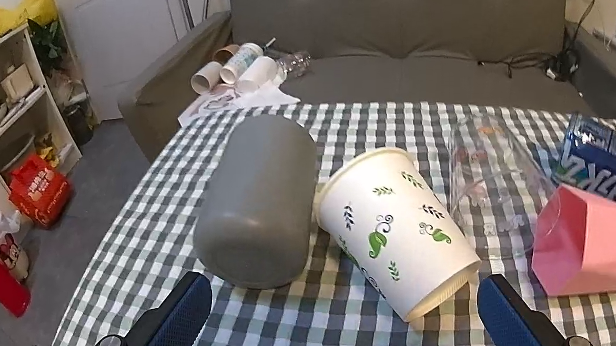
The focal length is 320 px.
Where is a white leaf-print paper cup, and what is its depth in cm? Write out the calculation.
Location: (397, 229)
Endpoints: (355, 264), (442, 203)
Span in pixels = √((442 − 355)² + (264 − 203)²) = 106 px
Physical span ≈ 5.7 cm
Distance = focal length × physical span ÷ span in pixels = 320 × 5.7 ÷ 106 = 17.2 cm
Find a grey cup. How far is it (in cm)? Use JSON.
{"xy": [258, 207], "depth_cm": 16.7}
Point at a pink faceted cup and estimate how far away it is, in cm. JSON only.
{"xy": [601, 249], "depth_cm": 13.3}
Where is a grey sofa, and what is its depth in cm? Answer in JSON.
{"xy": [397, 23], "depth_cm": 92.1}
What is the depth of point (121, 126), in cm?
150.3
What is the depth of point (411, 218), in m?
0.16
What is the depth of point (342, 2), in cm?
90.9
